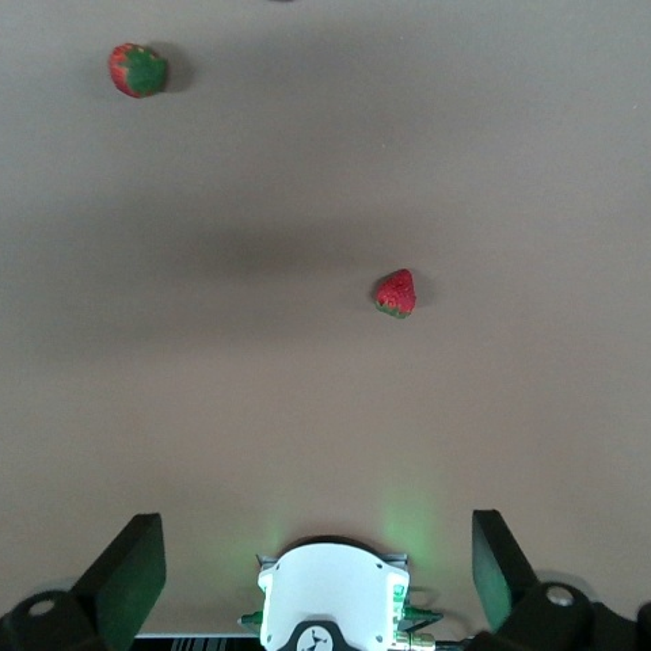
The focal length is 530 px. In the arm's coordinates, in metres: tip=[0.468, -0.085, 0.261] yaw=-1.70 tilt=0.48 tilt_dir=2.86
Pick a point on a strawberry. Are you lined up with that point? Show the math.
Strawberry: pixel (137, 68)
Going straight down, the gripper lands at: (364, 203)
Gap right in the picture ≈ -0.140 m
Gap up in the picture ≈ 0.094 m
Picture right, in the arm's axes = (cos(yaw), sin(yaw)) = (cos(-1.70), sin(-1.70)) = (-0.129, -0.992)
Picture up, in the arm's axes = (-sin(yaw), cos(yaw)) = (0.992, -0.129)
Move = gap right · picture right + gap up · picture up = -0.140 · (-0.129, -0.992) + 0.094 · (0.992, -0.129) = (0.111, 0.127) m
Goal = tip + move = (0.468, -0.085) + (0.111, 0.127) = (0.579, 0.042) m
Distance to move = √(0.111² + 0.127²) = 0.169 m
Lined up (within 0.02 m)? 0.169 ≥ 0.02, so no
